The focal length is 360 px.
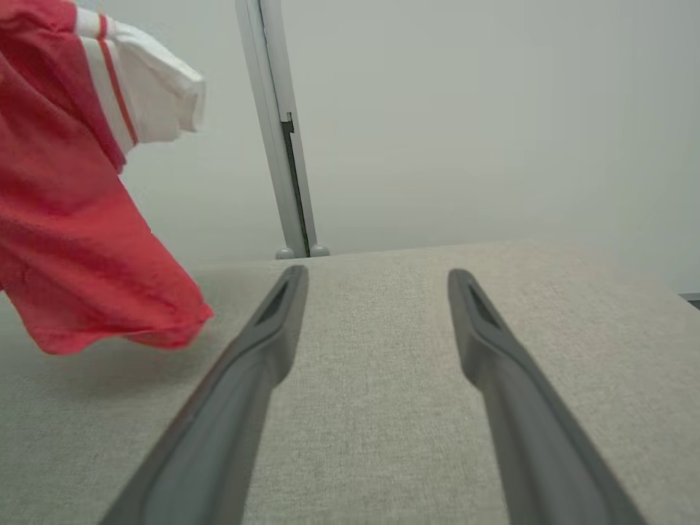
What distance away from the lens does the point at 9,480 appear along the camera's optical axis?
21.6cm

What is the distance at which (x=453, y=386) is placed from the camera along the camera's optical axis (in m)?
0.239

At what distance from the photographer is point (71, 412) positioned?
0.843ft

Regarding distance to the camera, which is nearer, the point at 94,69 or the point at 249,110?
the point at 94,69

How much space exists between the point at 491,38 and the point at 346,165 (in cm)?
32.1

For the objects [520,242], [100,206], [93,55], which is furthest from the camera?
[520,242]

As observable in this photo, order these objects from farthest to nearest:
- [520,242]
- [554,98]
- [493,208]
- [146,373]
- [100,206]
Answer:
[493,208] → [554,98] → [520,242] → [146,373] → [100,206]

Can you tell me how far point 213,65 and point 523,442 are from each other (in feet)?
2.292

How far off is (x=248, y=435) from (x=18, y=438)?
0.907ft

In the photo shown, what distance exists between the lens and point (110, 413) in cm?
25.3

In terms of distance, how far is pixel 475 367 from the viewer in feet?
0.265

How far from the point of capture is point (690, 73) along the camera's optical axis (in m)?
0.541

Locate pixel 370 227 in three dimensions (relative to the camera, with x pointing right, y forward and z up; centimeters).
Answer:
(4.2, 72.9, 7.3)

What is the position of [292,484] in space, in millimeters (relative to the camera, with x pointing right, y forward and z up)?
(-31, 196, -120)

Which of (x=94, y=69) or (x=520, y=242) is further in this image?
(x=520, y=242)

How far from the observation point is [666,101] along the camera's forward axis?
56.6 cm

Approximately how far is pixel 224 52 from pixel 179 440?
672 mm

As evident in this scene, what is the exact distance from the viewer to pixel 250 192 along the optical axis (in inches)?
27.72

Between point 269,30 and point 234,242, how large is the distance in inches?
15.43

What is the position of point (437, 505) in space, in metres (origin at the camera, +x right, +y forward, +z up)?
(0.045, 0.178, -0.124)

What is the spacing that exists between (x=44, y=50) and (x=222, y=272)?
27.9cm

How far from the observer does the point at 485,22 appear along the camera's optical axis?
21.33 inches

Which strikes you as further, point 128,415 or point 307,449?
point 128,415
